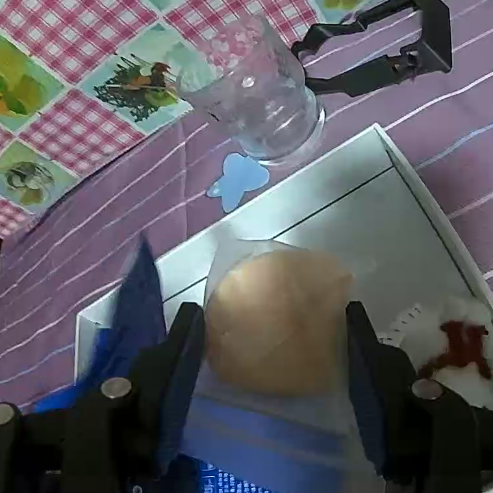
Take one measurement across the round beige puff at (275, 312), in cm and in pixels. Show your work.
Real size ≈ 4.7 cm
Edge pixels: (264, 394), (284, 250)
Size in the image = sqrt((284 - 264)^2 + (394 - 250)^2) = 145 px
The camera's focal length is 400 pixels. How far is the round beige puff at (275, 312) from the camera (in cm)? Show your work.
Distance = focal length * real size / size in the image = 400 * 4.7 / 145 = 13.0 cm
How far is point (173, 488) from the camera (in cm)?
15.6
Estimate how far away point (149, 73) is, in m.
0.391
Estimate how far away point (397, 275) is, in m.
0.205
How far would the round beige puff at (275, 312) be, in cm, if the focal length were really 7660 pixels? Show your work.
Distance = focal length * real size / size in the image = 7660 * 4.7 / 145 = 248.3 cm
